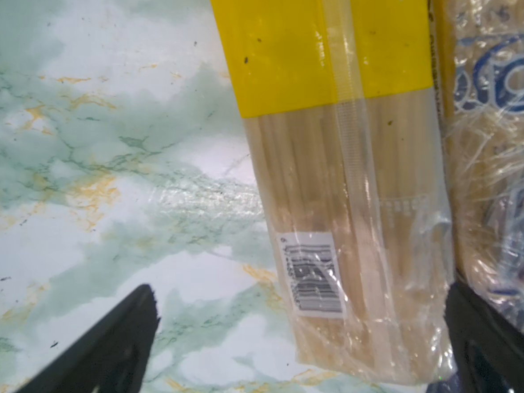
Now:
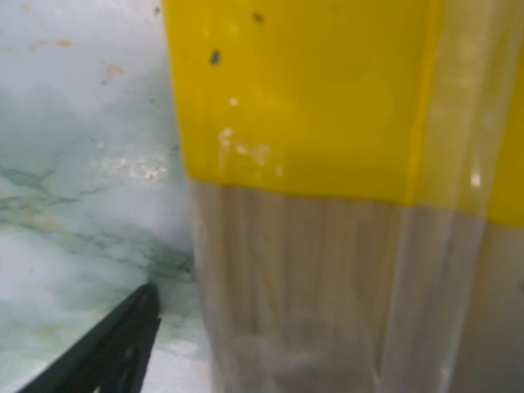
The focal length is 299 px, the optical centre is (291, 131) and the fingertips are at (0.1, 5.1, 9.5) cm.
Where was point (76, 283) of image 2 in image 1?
[160, 207]
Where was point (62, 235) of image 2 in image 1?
[153, 175]
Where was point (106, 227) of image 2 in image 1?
[175, 167]
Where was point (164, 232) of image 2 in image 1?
[205, 168]
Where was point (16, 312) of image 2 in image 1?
[128, 229]
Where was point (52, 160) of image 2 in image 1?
[147, 129]
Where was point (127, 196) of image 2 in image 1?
[185, 147]
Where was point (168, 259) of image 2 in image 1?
[208, 186]
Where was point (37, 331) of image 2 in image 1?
[139, 242]
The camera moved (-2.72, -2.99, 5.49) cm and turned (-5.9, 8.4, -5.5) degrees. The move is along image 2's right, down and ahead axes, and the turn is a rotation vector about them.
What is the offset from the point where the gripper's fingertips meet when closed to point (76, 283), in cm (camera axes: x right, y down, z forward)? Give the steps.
Same point in image 1: (160, 207)
Lens distortion: small
Corrected for the turn = (160, 207) rotated by (5.9, -8.4, 5.5) degrees = (101, 164)
Disparity in y = 164 - 283 = -119 px
Pixels from centre = 164 - 131 = 33 px
Depth = (focal length * move down - pixels from centre * move ahead) / disparity = (299 * (-2.99) - 33 * 5.49) / (-119) = (-894.01 - 181.17) / (-119) = -1075.18 / (-119) = 9.0 cm
Right of the camera ~ -6.5 cm
Down from the camera ~ 4.3 cm
From the fingertips = (right, down, depth) - fingertips = (-6.5, 4.3, 9.0) - (0.1, 5.1, 9.5) = (-6.6, -0.8, -0.5) cm
Is that point where the fingertips would close? no
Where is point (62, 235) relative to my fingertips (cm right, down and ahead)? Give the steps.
Same point in image 1: (153, 175)
Lens distortion: small
Corrected for the turn = (153, 175) rotated by (5.9, -8.4, 5.5) degrees = (94, 130)
Disparity in y = 130 - 235 = -105 px
Pixels from centre = 130 - 131 = -1 px
Depth = (focal length * move down - pixels from centre * move ahead) / disparity = (299 * (-2.99) - (-1) * 5.49) / (-105) = (-894.01 - (-5.49)) / (-105) = -888.52 / (-105) = 8.5 cm
Right of the camera ~ -6.5 cm
Down from the camera ~ 2.7 cm
From the fingertips = (right, down, depth) - fingertips = (-6.5, 2.7, 8.5) - (0.1, 5.1, 9.5) = (-6.6, -2.4, -1.0) cm
Is that point where the fingertips would close? no
